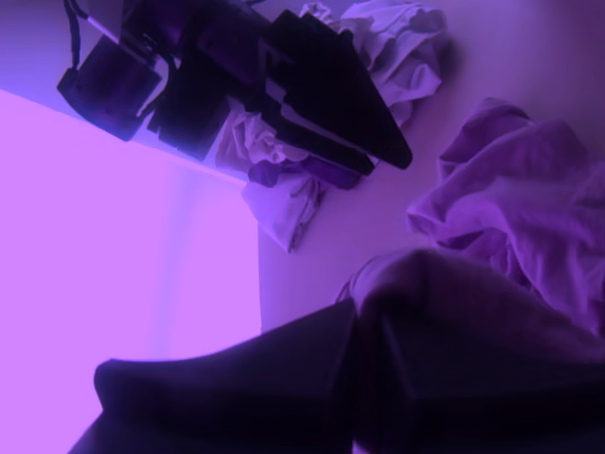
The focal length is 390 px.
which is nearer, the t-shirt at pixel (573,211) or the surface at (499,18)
The t-shirt at pixel (573,211).
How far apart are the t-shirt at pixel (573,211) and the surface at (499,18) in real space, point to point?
24.5 centimetres.
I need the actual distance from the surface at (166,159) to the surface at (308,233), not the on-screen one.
65.4 centimetres.
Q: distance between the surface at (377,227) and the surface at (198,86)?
24.9 centimetres.
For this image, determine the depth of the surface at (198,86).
21.9 centimetres.
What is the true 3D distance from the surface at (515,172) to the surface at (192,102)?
20.4 centimetres.
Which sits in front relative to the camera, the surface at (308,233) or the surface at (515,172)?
The surface at (515,172).
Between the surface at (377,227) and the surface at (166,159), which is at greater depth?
The surface at (166,159).
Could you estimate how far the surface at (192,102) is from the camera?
22.0 centimetres.
